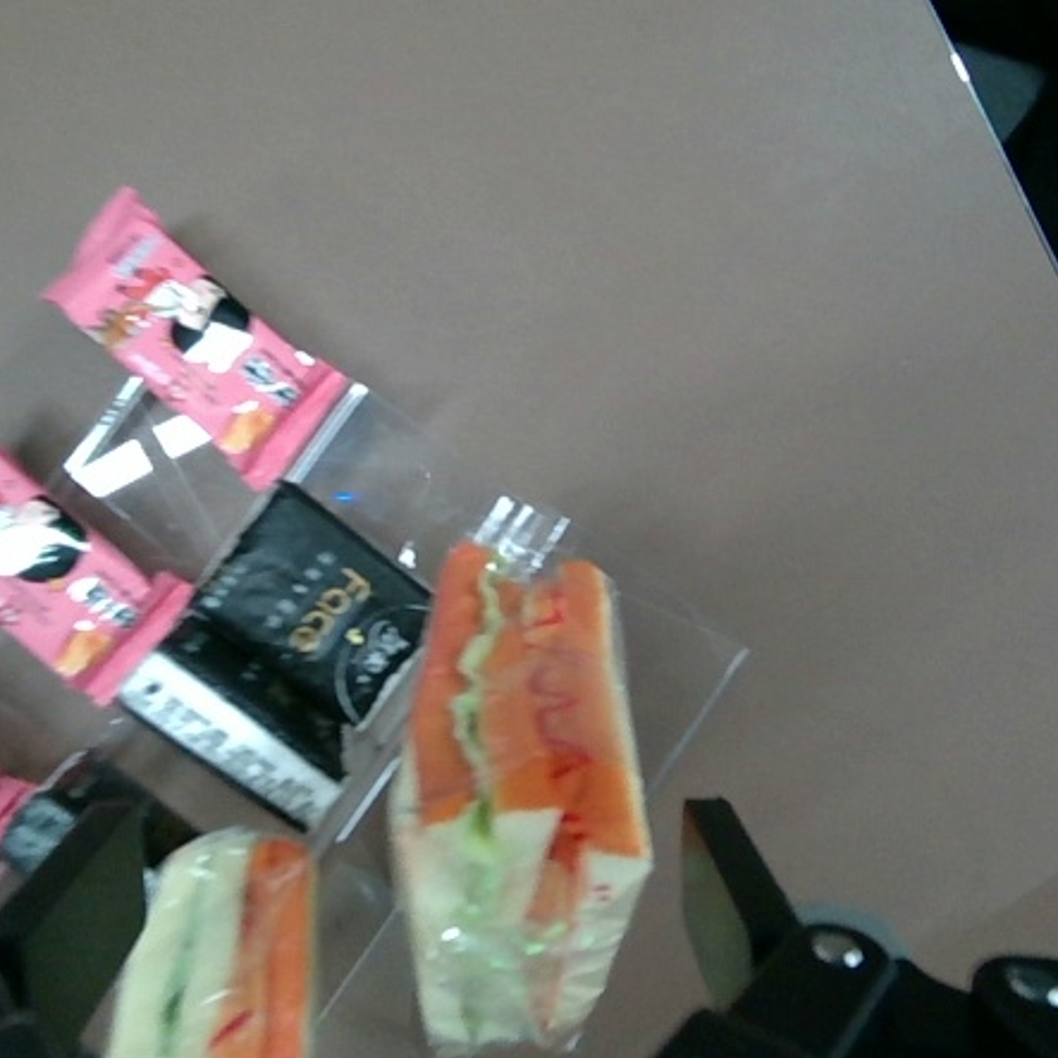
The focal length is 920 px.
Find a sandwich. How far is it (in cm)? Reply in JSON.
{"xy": [524, 851], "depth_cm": 18.1}
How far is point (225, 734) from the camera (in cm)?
28.1
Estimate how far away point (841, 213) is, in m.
0.448
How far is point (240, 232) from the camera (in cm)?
42.0
